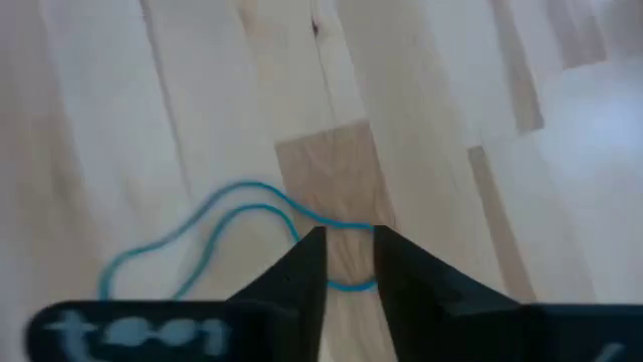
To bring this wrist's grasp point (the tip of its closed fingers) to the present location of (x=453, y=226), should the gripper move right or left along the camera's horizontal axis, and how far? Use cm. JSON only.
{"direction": "right", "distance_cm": 5.3}

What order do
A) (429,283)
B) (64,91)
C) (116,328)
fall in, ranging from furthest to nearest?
(64,91) → (429,283) → (116,328)

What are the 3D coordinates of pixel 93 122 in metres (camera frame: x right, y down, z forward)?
(-0.104, -0.028, 0.146)

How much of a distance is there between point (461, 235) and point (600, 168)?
81 millimetres

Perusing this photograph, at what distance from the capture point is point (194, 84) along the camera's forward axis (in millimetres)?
150

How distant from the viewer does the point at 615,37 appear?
168 mm

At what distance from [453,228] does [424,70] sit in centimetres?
7.8

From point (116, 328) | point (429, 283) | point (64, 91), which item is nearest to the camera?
point (116, 328)

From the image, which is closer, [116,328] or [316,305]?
[116,328]

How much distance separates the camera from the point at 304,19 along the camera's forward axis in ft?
0.511

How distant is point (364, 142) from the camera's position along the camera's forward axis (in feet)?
0.509

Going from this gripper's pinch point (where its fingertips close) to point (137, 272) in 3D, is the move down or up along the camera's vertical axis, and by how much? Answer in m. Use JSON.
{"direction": "down", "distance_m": 0.020}

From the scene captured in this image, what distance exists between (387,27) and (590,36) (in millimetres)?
107

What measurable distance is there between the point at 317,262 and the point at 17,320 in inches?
5.92

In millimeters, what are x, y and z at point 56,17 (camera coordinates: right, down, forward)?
(-122, -76, 147)

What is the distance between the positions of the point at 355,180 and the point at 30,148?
14.7 cm

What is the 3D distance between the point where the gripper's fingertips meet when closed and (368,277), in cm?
5.0

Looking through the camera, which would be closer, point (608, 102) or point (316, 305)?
point (316, 305)

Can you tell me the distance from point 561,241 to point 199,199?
0.579 feet

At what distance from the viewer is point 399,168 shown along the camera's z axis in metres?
0.156

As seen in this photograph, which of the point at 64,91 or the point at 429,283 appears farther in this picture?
the point at 64,91

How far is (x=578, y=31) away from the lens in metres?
0.166

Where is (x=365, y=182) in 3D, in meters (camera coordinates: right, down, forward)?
(0.020, -0.001, 0.154)

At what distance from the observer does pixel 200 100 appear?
0.150 m

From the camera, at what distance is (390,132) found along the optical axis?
15.6 cm

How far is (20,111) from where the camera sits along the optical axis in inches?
5.68

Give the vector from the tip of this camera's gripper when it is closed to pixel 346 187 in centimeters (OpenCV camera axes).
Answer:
(0.0, -1.8, 4.4)
